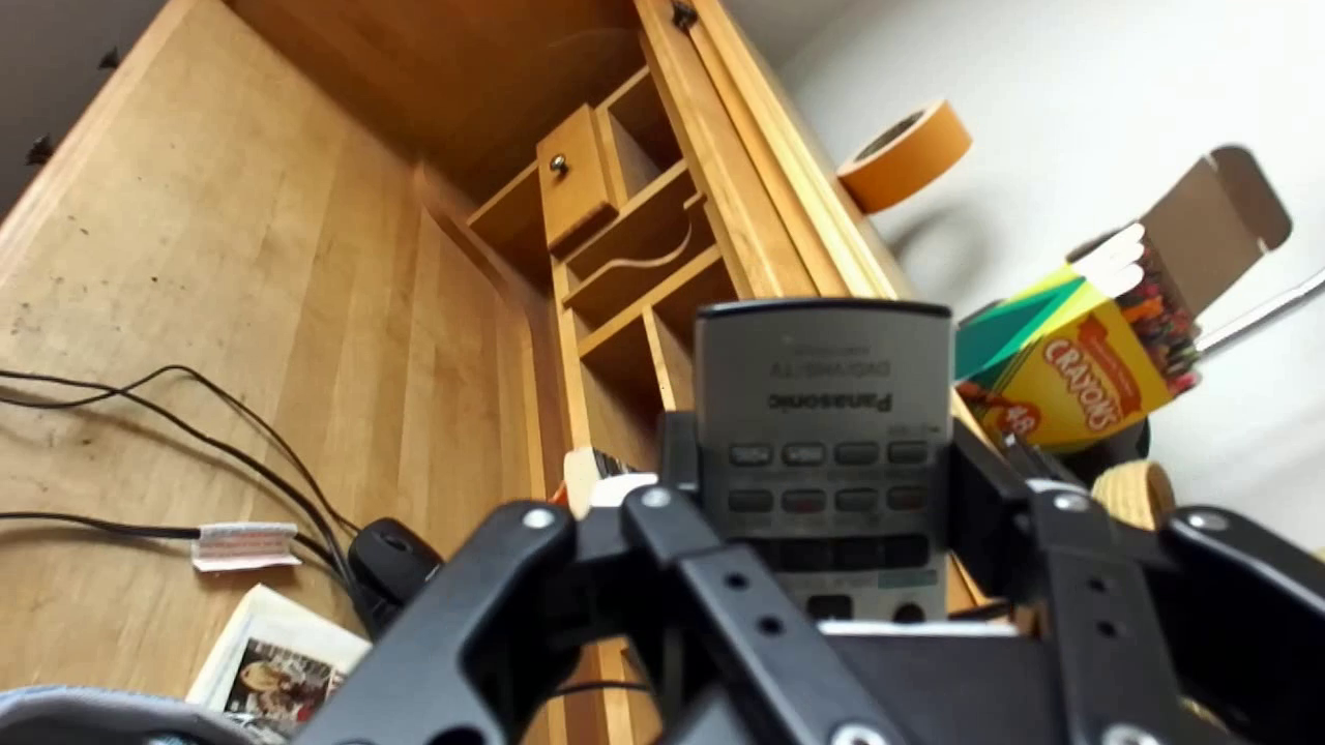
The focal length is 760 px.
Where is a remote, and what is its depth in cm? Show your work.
Pixel: (824, 404)
Edges: (695, 452), (946, 462)
Apparent size = √((946 - 695)² + (462 - 452)²) = 251 px
Physical size ≈ 4.9 cm
Distance from the camera = focal length · physical size / apparent size = 760 · 4.9 / 251 = 14.8 cm
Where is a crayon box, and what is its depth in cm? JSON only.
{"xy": [1077, 374], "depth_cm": 38.5}
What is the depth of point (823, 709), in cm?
7.2
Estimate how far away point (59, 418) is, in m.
0.45
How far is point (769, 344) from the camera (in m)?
0.14
